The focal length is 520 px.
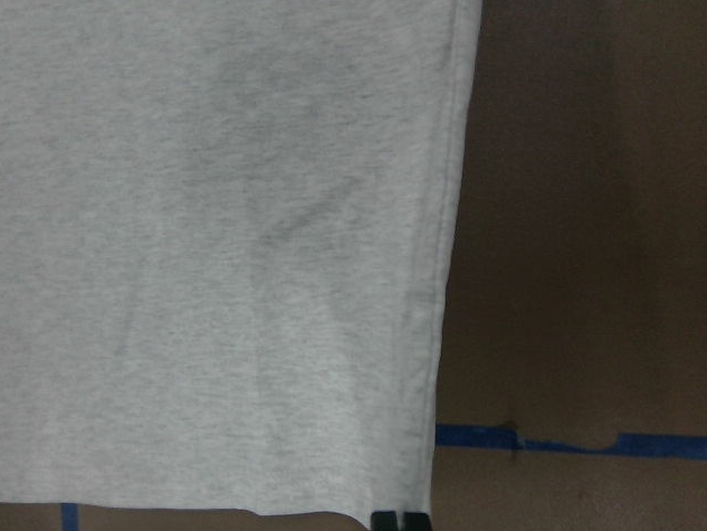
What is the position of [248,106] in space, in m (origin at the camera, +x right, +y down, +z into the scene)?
(-0.049, -0.074, 0.242)

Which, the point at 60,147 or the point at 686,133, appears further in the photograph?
the point at 60,147

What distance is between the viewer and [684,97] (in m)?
0.21

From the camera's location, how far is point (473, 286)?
230 mm

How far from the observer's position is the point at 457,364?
0.23m

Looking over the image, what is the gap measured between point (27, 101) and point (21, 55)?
2.4cm

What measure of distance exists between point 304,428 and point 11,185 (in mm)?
194

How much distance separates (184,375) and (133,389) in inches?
1.12

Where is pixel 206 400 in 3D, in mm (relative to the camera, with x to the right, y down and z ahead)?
(-70, 65, 247)

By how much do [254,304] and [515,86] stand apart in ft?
0.50

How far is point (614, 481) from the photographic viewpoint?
222 mm

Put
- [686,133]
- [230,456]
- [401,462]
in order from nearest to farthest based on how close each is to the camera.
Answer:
1. [401,462]
2. [686,133]
3. [230,456]

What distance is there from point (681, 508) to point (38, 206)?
33.0 centimetres

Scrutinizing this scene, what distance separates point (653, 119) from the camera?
0.709 feet

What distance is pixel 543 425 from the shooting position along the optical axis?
0.23m

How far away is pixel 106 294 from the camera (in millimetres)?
256

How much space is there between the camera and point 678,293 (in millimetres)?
215

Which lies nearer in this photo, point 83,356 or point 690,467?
point 690,467

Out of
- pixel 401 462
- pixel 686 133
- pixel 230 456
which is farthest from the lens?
pixel 230 456

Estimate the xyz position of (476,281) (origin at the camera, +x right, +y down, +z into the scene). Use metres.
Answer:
(0.055, 0.007, 0.229)

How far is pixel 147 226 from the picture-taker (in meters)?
0.25

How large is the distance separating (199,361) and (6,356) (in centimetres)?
10.8

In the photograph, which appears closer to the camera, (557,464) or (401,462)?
(401,462)
